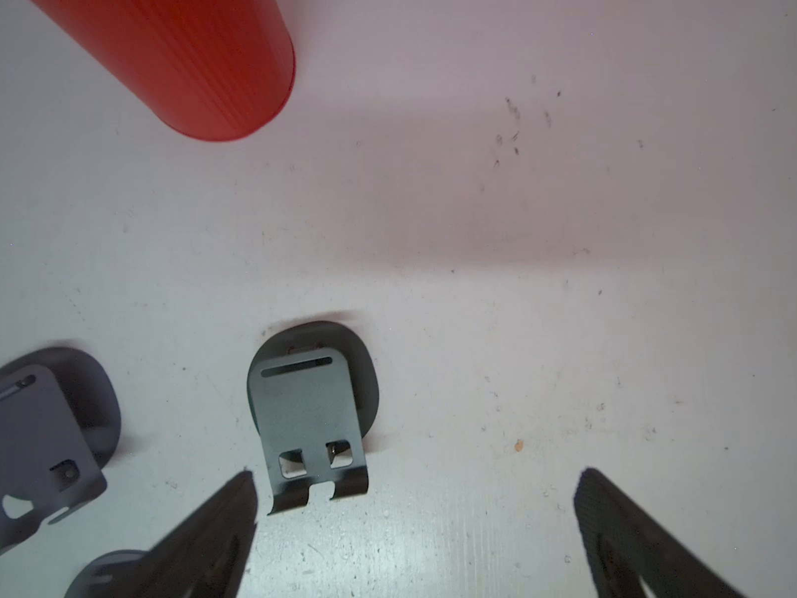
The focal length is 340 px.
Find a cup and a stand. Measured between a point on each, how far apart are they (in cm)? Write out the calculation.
Cup: at (207, 68), depth ≈ 18.6 cm
Stand: at (311, 408), depth ≈ 20.3 cm
Gap in the image plane ≈ 18.9 cm
Depth gap = 20.3 - 18.6 = 1.7 cm
Straight-line distance = √(gap in the image plane² + depth gap²) = √(18.9² + 1.7²) = 19.0 cm
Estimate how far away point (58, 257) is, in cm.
22.3
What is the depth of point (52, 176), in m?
0.227
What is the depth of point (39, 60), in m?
0.234
